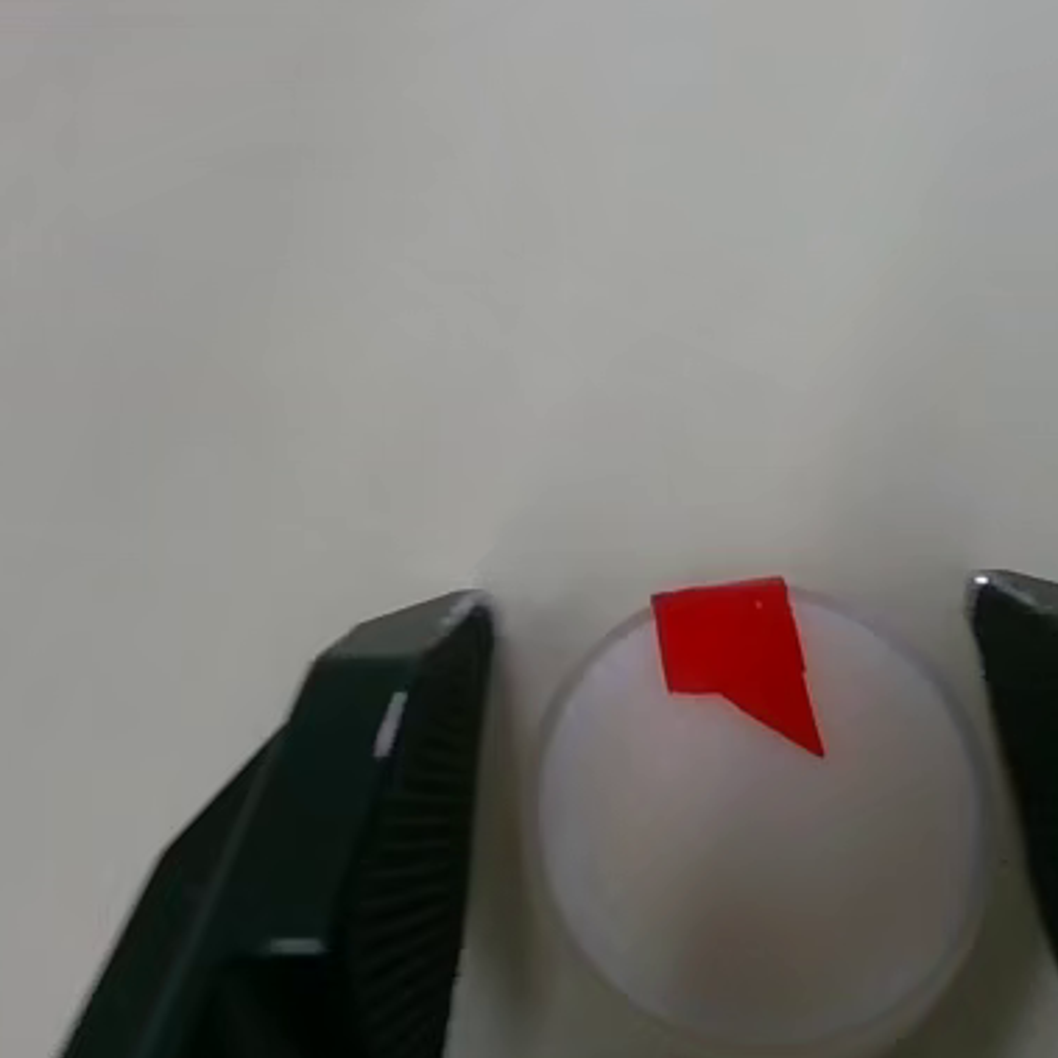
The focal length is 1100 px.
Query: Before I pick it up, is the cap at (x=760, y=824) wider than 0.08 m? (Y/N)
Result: N
